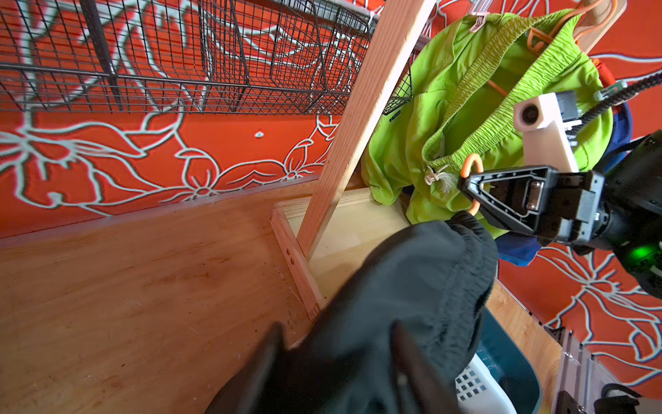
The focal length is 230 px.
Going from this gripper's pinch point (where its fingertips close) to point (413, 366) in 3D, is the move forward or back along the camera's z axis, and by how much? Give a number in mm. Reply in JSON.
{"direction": "back", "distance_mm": 26}

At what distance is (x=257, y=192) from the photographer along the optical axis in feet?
1.950

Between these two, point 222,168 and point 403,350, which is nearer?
point 403,350

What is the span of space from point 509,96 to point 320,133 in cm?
41.0

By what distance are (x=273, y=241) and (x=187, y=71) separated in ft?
1.050

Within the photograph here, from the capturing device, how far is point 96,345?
304mm

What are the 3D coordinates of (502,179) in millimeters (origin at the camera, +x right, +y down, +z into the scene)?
(177, -20, 245)

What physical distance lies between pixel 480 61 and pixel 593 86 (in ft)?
0.575

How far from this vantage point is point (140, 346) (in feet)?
1.042

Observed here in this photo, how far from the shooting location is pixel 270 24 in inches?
14.40

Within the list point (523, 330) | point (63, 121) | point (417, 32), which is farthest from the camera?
point (523, 330)

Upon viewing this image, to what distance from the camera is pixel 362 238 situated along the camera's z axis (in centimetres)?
59.6

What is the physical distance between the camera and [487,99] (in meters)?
0.476

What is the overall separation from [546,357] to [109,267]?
0.927 metres

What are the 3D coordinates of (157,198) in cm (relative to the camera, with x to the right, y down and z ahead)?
(-35.6, -0.4, 46.3)

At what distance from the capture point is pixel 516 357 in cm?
46.7

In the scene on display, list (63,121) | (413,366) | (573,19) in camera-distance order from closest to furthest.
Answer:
(413,366) → (63,121) → (573,19)

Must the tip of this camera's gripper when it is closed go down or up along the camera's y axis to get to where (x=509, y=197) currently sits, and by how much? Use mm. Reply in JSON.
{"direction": "up", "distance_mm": 53}

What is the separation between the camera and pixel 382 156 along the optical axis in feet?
2.148

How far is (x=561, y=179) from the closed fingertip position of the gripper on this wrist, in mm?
279

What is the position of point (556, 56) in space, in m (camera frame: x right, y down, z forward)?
(0.357, -0.217, 0.372)

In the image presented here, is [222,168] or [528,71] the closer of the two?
[528,71]

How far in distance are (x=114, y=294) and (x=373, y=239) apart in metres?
0.506

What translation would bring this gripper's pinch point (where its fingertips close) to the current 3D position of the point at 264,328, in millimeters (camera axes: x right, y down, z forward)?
(-117, 150, 290)

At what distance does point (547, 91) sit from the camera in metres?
0.404

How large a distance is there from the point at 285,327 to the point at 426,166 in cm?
44.7

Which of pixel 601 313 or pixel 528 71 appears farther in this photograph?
pixel 601 313
